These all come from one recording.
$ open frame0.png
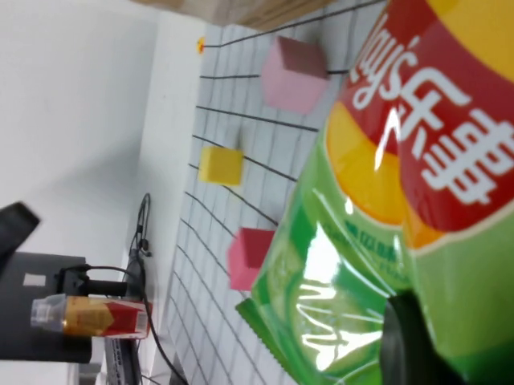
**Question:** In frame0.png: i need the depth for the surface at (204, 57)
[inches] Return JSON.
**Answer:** {"estimate_in": 24.2}

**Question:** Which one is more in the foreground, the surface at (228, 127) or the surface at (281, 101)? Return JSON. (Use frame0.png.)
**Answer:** {"estimate": "surface at (281, 101)"}

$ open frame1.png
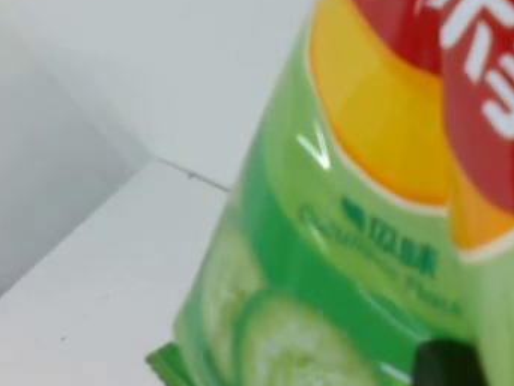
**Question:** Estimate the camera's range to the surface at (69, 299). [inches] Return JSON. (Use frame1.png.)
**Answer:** {"estimate_in": 40.1}

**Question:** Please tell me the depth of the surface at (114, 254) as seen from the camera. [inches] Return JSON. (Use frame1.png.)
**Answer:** {"estimate_in": 40.5}

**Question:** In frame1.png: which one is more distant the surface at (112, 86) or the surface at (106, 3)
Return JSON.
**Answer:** {"estimate": "surface at (112, 86)"}

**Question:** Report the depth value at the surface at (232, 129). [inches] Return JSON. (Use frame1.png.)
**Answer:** {"estimate_in": 30.6}

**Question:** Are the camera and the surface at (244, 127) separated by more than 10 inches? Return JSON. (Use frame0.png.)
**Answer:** {"estimate": true}

